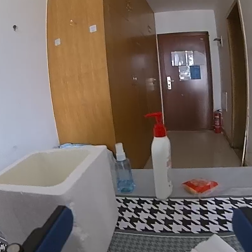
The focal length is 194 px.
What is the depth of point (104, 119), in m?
1.516
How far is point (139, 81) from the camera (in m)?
2.240
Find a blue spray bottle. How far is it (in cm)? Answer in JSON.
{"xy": [122, 171], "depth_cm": 47.8}
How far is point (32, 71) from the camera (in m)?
1.248
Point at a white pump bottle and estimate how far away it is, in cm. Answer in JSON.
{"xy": [161, 165], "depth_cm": 41.9}
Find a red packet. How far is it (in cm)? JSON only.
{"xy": [198, 185], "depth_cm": 45.1}
